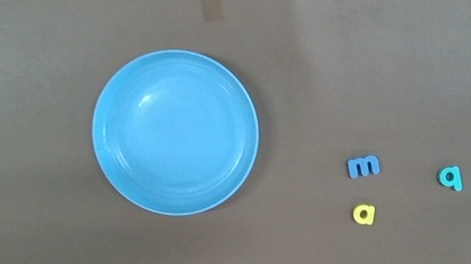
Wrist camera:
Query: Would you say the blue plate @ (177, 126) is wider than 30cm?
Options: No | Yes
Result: No
